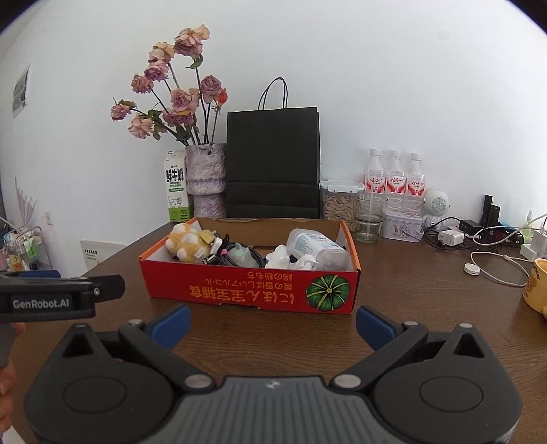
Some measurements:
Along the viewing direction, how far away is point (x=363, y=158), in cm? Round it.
Roughly 67 cm.
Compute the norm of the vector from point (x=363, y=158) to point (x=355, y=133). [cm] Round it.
Roughly 8 cm.
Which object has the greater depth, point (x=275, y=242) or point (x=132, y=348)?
Point (x=275, y=242).
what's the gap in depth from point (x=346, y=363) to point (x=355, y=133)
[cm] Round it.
Roughly 39 cm.
